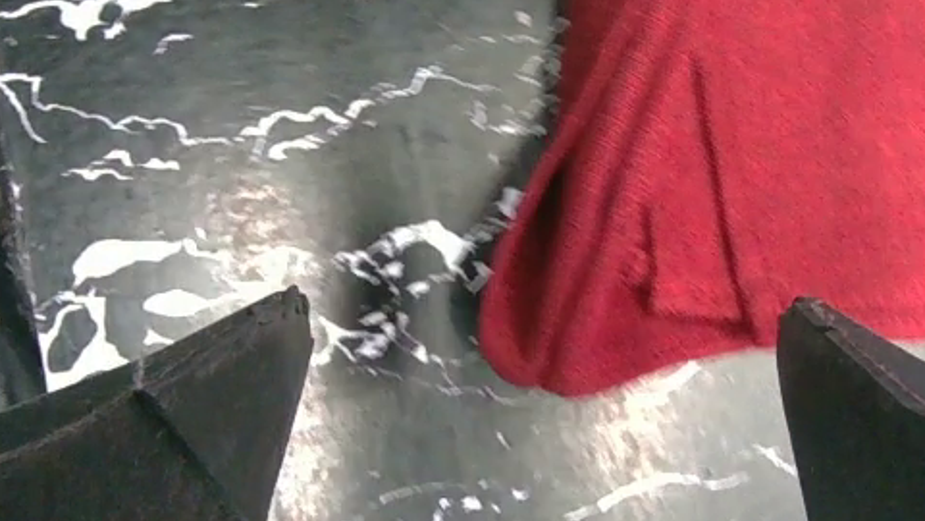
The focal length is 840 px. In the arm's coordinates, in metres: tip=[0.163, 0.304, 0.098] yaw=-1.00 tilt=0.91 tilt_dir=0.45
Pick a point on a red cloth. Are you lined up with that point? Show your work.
Red cloth: at (752, 180)
Going straight down, the gripper lands at: (514, 293)
Error right in the picture ≈ 0.068 m
Error up in the picture ≈ 0.029 m
Picture right, in the arm's axes = (cos(yaw), sin(yaw)) = (cos(-1.00), sin(-1.00)) = (0.540, -0.841)
Picture up, in the arm's axes = (-sin(yaw), cos(yaw)) = (0.841, 0.540)
Move = error right × picture right + error up × picture up = 0.068 × (0.540, -0.841) + 0.029 × (0.841, 0.540) = (0.061, -0.042) m
Target = tip + move = (0.163, 0.304) + (0.061, -0.042) = (0.224, 0.262) m
Distance to move = √(0.061² + (-0.042)²) = 0.074 m
Lined up (within 0.02 m)? 0.074 ≥ 0.02, so no
